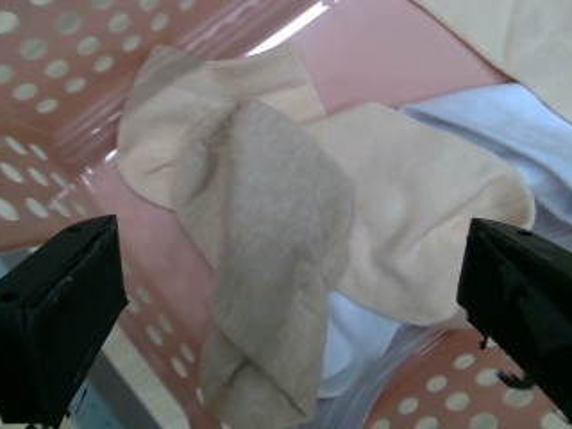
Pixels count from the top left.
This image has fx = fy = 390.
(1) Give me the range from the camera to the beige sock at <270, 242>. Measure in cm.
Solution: 14.1
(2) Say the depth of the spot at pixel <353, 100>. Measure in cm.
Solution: 18.9
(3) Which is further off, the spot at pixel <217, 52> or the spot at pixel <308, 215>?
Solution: spot at pixel <217, 52>
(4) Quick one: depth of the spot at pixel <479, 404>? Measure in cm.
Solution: 14.5
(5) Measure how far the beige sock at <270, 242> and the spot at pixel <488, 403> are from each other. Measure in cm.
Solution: 9.6
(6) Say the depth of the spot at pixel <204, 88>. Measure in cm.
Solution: 17.4
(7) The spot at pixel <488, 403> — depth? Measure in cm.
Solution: 14.3
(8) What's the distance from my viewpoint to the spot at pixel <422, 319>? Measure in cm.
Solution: 16.9
